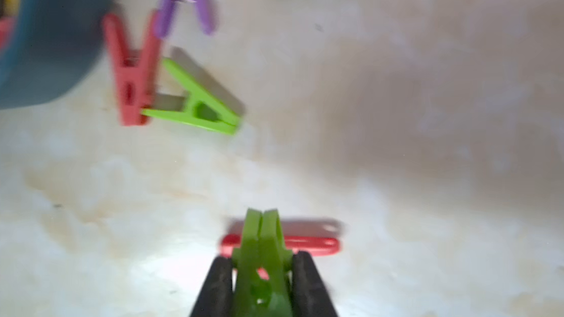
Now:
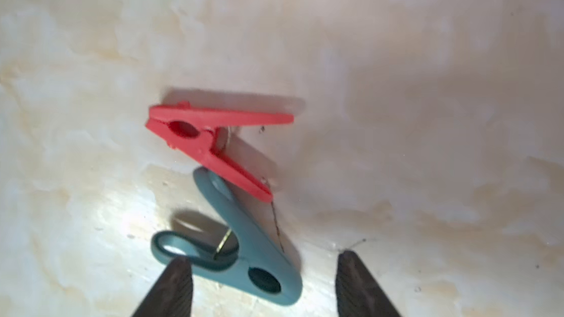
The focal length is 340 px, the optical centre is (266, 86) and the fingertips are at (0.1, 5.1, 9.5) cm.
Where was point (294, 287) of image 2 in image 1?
out of view
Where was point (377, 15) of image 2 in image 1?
[403, 147]
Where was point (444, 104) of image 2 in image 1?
[474, 223]
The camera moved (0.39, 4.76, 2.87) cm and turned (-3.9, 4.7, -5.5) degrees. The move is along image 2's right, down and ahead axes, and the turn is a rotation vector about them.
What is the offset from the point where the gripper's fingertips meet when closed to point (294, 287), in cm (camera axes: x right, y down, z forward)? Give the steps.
Same point in image 1: out of view, so can't triangulate
Depth: about 12.9 cm
Right of the camera: about 1.1 cm
Down from the camera: about 7.1 cm
Offset = (right, down, depth) - fingertips = (1.1, 7.1, 12.9) - (0.1, 5.1, 9.5) = (1.0, 2.0, 3.4) cm
If I closed now, would that point be between the fingertips? no
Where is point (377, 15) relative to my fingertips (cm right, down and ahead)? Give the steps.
Same point in image 1: (403, 147)
Lens distortion: small, but non-square pixels can throw off triangulation
Depth: about 13.8 cm
Right of the camera: about 4.5 cm
Down from the camera: about -2.7 cm
Offset = (right, down, depth) - fingertips = (4.5, -2.7, 13.8) - (0.1, 5.1, 9.5) = (4.4, -7.8, 4.3) cm
If I closed now, would that point be between the fingertips? no
